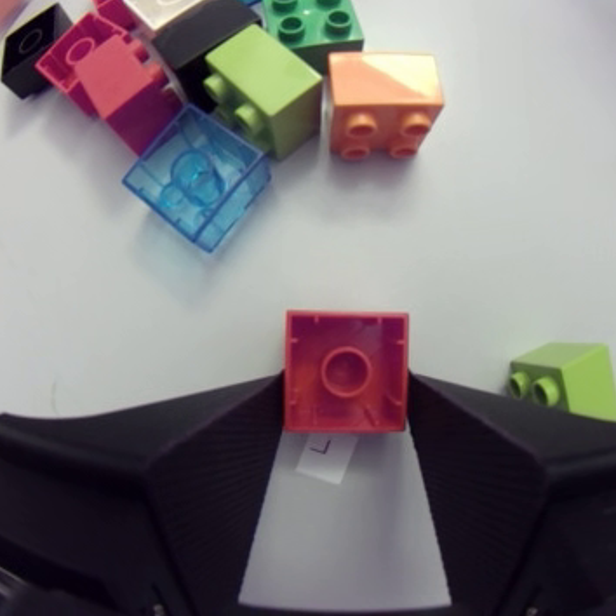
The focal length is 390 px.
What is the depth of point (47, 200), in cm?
11.9
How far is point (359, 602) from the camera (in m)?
0.110
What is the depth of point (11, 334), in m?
0.112
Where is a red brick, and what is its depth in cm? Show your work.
Location: (347, 364)
Edges: (346, 314), (346, 432)
Size in the image = 432 - 314 = 118 px
Physical size ~ 3.0 cm
Distance = focal length * physical size / size in the image = 390 * 3.0 / 118 = 9.9 cm
